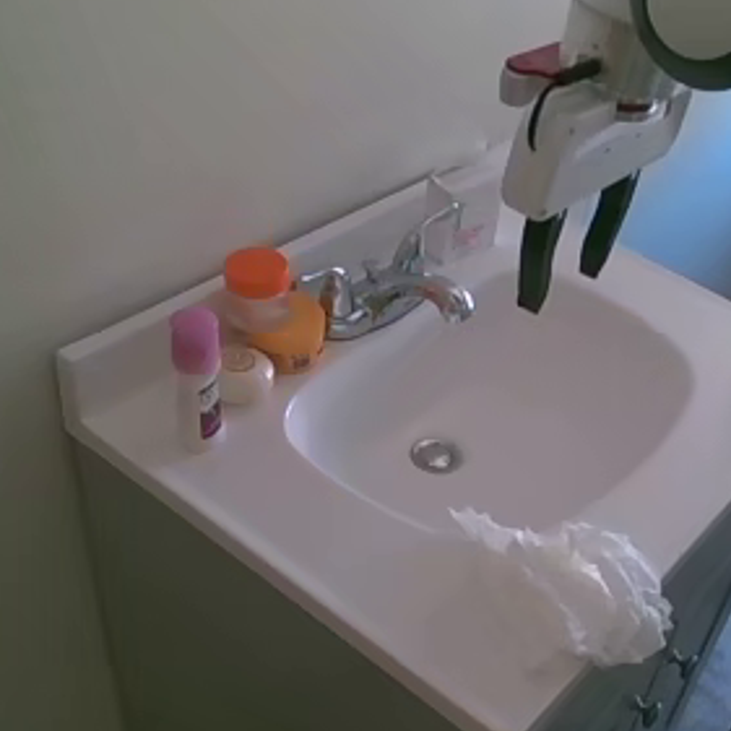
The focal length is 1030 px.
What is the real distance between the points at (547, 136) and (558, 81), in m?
0.034
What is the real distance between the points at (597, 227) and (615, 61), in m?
0.177
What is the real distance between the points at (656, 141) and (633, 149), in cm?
3.9
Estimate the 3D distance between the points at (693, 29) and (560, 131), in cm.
13.0
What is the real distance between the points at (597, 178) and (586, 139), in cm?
4.3
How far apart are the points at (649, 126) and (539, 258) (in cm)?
12.8
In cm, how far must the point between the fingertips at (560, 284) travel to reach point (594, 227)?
5.5
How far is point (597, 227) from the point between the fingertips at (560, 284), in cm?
5.6
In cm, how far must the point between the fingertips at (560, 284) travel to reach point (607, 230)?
5.8
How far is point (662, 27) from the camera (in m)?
0.561
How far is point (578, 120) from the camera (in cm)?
67.0
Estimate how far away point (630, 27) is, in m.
0.664
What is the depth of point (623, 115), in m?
0.709
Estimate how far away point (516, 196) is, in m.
0.695
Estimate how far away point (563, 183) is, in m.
0.698
